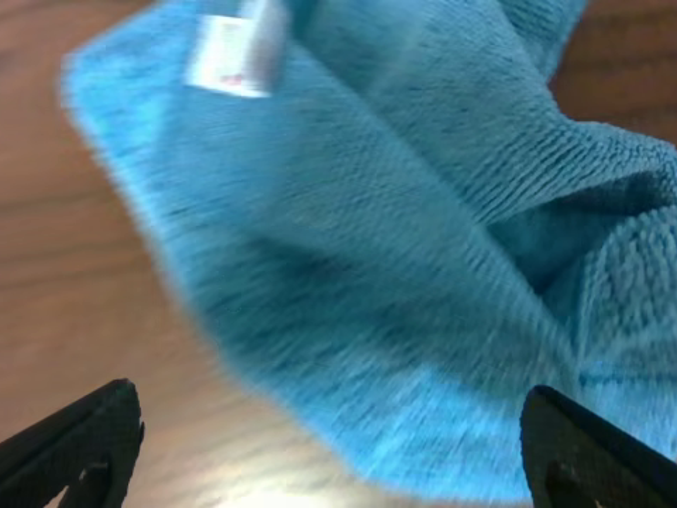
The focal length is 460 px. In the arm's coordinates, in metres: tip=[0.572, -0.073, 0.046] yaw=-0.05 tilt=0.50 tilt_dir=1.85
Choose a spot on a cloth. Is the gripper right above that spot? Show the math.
Cloth: at (436, 247)
Where the gripper would land: (357, 366)
Gap right in the picture ≈ 0.024 m
Gap up in the picture ≈ 0.037 m
Picture right, in the arm's axes = (cos(yaw), sin(yaw)) = (cos(-0.05), sin(-0.05)) = (0.999, -0.050)
Picture up, in the arm's axes = (-sin(yaw), cos(yaw)) = (0.050, 0.999)
Move = gap right × picture right + gap up × picture up = 0.024 × (0.999, -0.050) + 0.037 × (0.050, 0.999) = (0.026, 0.036) m
Target = tip + move = (0.572, -0.073) + (0.026, 0.036) = (0.598, -0.037) m
Distance to move = √(0.026² + 0.036²) = 0.044 m
Lined up (within 0.02 m)? 0.044 ≥ 0.02, so no
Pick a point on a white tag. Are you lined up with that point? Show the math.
White tag: at (233, 69)
Where the gripper would land: (357, 366)
Gap right in the picture ≈ -0.030 m
Gap up in the picture ≈ 0.087 m
Picture right, in the arm's axes = (cos(yaw), sin(yaw)) = (cos(-0.05), sin(-0.05)) = (0.999, -0.050)
Picture up, in the arm's axes = (-sin(yaw), cos(yaw)) = (0.050, 0.999)
Move = gap right × picture right + gap up × picture up = -0.030 × (0.999, -0.050) + 0.087 × (0.050, 0.999) = (-0.026, 0.088) m
Target = tip + move = (0.572, -0.073) + (-0.026, 0.088) = (0.546, 0.015) m
Distance to move = √((-0.026)² + 0.088²) = 0.092 m
Lined up (within 0.02 m)? 0.092 ≥ 0.02, so no
